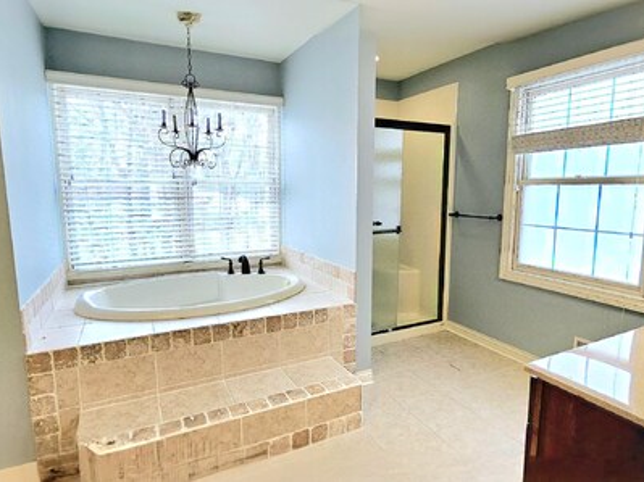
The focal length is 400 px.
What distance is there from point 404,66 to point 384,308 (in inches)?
82.8

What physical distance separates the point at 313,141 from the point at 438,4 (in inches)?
44.6

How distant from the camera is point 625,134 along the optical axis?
217 centimetres

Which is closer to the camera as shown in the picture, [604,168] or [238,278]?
[604,168]

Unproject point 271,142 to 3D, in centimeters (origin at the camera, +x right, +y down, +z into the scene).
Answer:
(-41, -81, 336)

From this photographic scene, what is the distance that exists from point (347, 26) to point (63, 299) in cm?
240

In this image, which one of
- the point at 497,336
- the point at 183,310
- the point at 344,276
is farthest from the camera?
the point at 497,336

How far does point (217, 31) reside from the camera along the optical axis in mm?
2625

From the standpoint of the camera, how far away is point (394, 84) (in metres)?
3.94

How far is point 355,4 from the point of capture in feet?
7.30

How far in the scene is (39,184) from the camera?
2.26 meters

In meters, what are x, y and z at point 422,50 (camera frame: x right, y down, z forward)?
(0.76, -1.43, 3.02)

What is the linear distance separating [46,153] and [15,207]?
849 mm

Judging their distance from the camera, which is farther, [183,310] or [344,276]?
[344,276]

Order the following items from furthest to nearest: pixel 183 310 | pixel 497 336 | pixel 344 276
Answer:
pixel 497 336 → pixel 344 276 → pixel 183 310

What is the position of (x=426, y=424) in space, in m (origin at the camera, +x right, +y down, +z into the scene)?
(0.57, 0.99, 2.15)

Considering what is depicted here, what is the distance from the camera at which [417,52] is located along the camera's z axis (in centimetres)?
306

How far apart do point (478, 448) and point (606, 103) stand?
6.70ft

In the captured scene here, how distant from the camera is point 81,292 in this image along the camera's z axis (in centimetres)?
270

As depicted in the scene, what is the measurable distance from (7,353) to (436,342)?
276cm

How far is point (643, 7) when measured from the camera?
210 cm

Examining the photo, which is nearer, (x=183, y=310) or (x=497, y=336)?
(x=183, y=310)

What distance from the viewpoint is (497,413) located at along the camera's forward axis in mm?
2241
